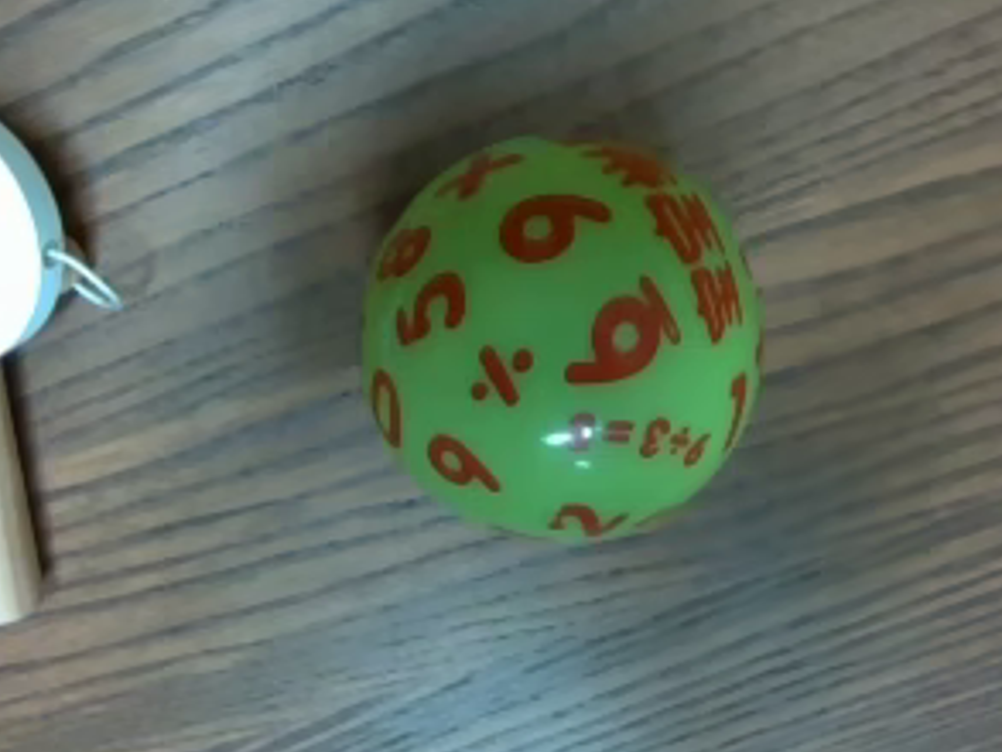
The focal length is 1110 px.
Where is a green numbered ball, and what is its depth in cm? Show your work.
Pixel: (565, 295)
Opposite edges: (364, 338), (757, 338)
Apparent size = 757 - 364 = 393 px
Physical size ≈ 5.9 cm
Depth = focal length × physical size / apparent size = 1110 × 5.9 / 393 = 16.7 cm
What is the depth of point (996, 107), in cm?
21.0
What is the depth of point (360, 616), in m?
0.233
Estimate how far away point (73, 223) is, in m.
0.213
